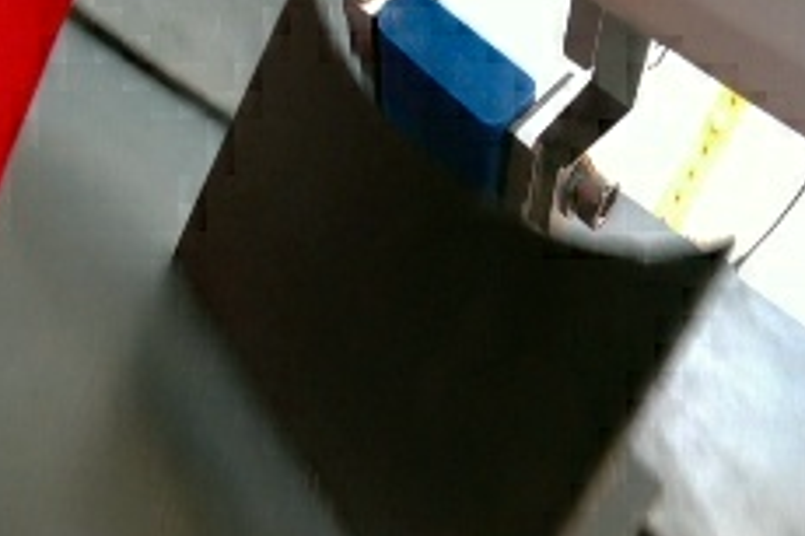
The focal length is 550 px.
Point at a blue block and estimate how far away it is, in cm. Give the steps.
Pixel: (446, 85)
Endpoints: (380, 34), (505, 136)
Size in pixels = sqrt((505 - 380)**2 + (136 - 34)**2) = 161 px
Actual size ~ 3.4 cm
Depth = focal length * actual size / size in pixels = 550 * 3.4 / 161 = 11.6 cm
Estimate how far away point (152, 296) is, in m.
0.129
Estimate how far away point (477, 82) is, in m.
0.113
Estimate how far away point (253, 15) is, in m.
0.404
